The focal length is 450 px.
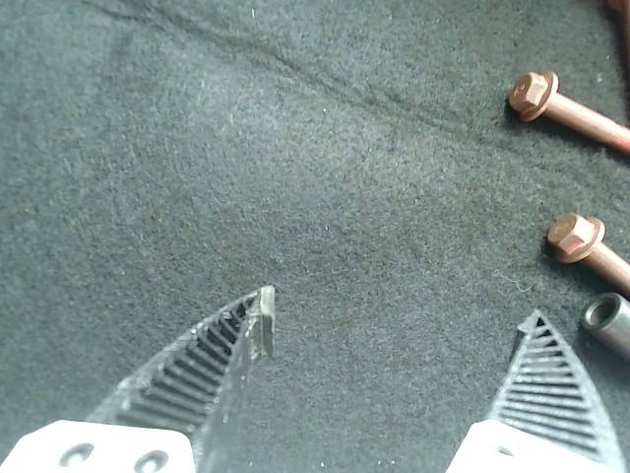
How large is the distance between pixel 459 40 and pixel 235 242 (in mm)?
123

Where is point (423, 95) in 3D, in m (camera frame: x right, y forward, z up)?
(0.045, 0.173, 0.053)

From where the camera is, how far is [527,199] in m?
0.17

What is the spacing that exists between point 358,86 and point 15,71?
0.386 ft

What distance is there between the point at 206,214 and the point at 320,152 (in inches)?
1.81

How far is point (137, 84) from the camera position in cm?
15.3

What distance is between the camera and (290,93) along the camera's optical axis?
0.534ft

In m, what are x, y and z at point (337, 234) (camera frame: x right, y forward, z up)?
(0.010, 0.154, -0.001)

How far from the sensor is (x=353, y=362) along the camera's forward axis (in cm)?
14.6

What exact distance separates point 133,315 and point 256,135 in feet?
0.24

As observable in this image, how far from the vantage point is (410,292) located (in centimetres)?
15.5

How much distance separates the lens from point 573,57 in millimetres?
192

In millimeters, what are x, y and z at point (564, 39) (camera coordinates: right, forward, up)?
(111, 193, 83)

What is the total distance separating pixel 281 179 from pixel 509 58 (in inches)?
4.37

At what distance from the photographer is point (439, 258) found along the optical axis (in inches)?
6.27

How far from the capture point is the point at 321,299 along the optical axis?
0.15 metres

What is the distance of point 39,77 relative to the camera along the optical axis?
0.485 ft

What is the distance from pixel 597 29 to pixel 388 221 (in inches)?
5.46
